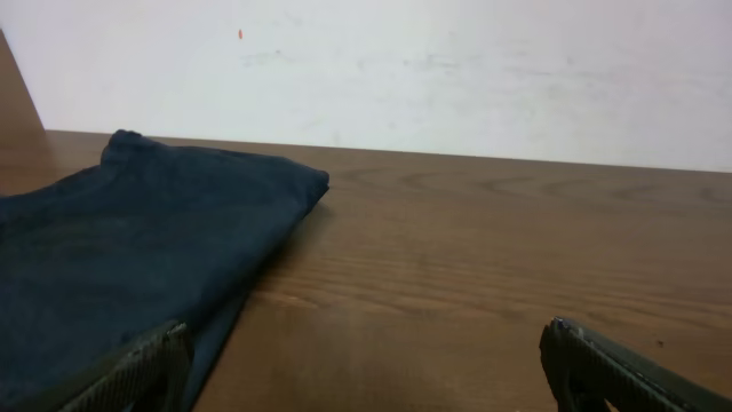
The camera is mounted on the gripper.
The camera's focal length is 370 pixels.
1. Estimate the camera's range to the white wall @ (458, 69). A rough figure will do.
Somewhere near 55 centimetres.
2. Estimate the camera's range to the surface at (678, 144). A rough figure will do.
Somewhere near 61 centimetres.
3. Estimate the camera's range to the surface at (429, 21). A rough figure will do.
Somewhere near 52 centimetres.
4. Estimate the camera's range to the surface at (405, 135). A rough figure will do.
Somewhere near 61 centimetres.
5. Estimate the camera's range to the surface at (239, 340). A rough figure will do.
Somewhere near 29 centimetres.
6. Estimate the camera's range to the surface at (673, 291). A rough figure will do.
Somewhere near 36 centimetres.
